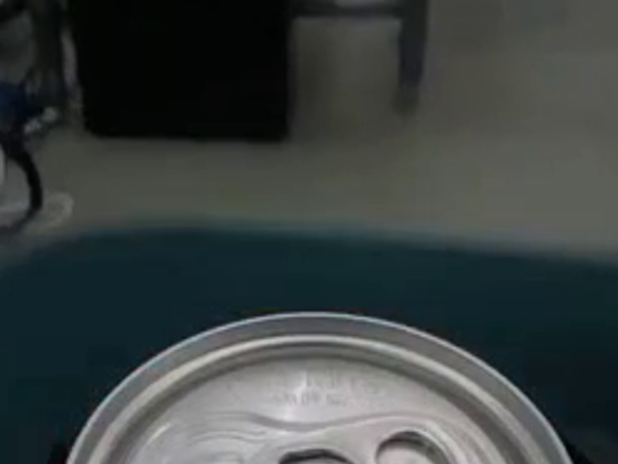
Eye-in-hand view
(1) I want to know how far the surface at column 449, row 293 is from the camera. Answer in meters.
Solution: Approx. 0.162 m
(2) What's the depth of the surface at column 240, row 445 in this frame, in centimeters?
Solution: Approx. 8.8 cm
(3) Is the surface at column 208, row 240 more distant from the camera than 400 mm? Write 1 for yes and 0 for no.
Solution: 0
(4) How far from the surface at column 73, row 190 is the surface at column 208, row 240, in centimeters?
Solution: Approx. 201.8 cm
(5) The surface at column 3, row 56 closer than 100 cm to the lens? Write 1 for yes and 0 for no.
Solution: 0
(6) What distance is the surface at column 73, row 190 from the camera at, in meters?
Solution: Approx. 2.088 m
